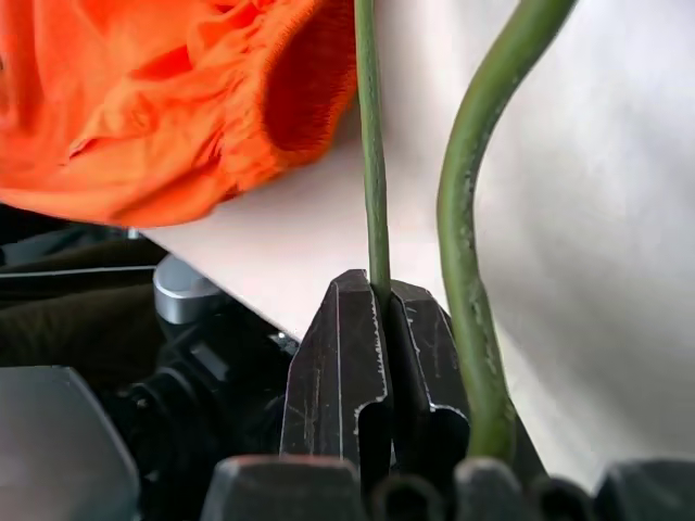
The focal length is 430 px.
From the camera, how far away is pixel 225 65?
0.126m

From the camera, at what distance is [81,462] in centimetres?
24.0

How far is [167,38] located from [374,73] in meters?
0.095

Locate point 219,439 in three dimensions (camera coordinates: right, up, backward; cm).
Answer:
(-9.2, -13.2, -31.3)

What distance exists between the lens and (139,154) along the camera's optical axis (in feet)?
0.478

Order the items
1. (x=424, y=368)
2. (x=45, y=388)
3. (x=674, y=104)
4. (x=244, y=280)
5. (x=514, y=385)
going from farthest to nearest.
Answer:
(x=45, y=388)
(x=244, y=280)
(x=514, y=385)
(x=674, y=104)
(x=424, y=368)

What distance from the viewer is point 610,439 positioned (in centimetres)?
10.6

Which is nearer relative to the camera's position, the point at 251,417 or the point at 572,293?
the point at 572,293

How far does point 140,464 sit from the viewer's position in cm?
26.7

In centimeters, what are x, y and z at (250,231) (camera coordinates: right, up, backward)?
(-3.7, 1.1, -16.8)

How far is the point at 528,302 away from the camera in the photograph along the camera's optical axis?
0.112 m

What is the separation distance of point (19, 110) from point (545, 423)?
10.93 inches

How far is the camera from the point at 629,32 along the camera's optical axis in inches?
3.50

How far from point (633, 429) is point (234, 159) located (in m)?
0.126

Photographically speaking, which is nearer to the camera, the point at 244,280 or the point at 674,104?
the point at 674,104

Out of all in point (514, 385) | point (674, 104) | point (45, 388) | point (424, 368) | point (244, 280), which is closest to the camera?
point (424, 368)

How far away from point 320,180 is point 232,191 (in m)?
0.030

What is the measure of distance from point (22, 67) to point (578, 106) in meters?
0.255

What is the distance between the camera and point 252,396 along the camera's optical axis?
33.9cm

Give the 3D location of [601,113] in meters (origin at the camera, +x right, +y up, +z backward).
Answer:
(0.056, 0.032, -0.094)

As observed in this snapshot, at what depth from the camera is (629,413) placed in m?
0.102

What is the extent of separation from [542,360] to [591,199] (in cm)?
4.3

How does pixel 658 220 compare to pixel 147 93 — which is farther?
pixel 147 93
